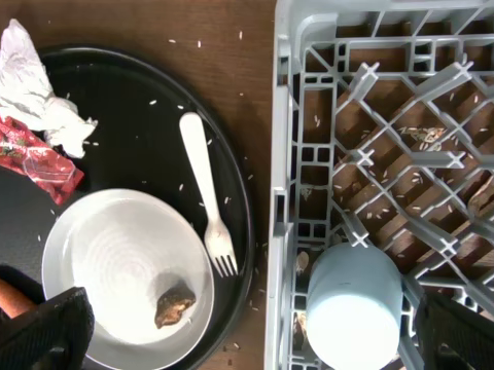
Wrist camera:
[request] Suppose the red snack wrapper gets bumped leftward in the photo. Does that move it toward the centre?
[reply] No.
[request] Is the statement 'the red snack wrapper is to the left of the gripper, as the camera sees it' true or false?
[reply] True.
